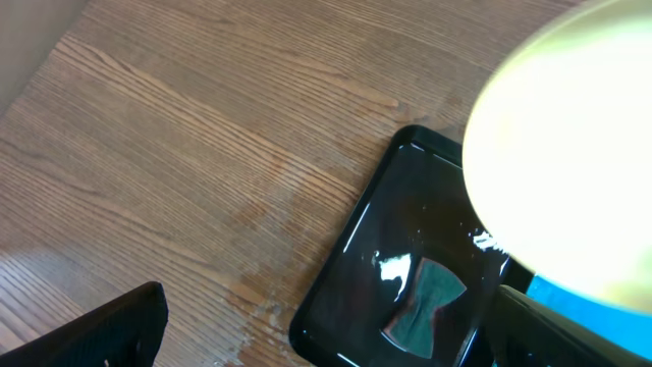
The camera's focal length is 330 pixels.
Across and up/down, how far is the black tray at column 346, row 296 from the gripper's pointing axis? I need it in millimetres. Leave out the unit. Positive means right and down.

[+22, +202]

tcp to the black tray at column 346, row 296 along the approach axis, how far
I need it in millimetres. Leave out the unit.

205

